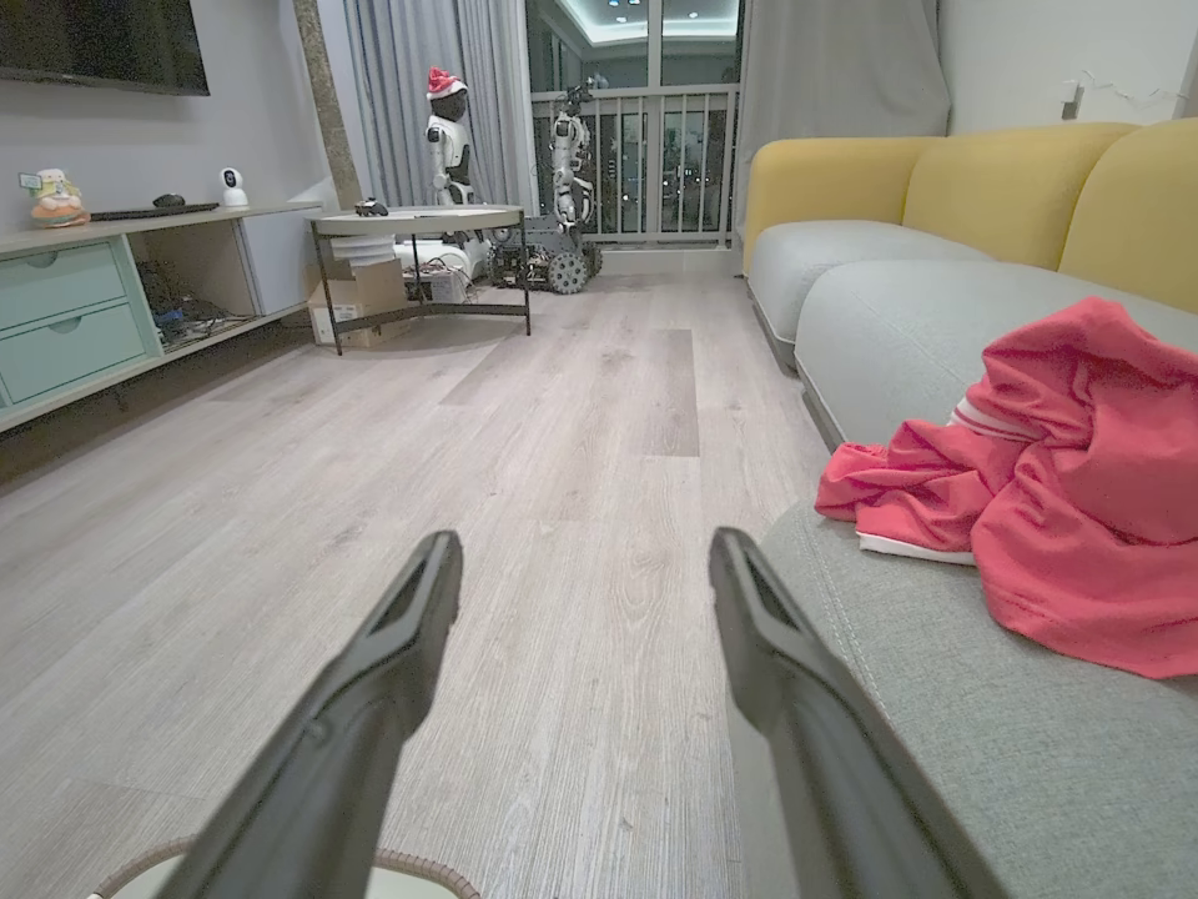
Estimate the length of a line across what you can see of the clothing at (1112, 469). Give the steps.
True size ≈ 16.4 cm
Edges: (1013, 631), (1186, 351)
Apparent size = √((1186 - 1013)² + (631 - 351)²) = 329 px
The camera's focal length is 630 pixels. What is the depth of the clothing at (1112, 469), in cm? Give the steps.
Depth = focal length × true size / apparent size = 630 × 16.4 / 329 = 31.4 cm
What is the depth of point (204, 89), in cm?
226.2
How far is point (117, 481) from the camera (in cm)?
142.1
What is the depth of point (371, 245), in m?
2.434
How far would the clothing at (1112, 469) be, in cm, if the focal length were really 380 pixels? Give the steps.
Depth = focal length × true size / apparent size = 380 × 16.4 / 329 = 18.9 cm
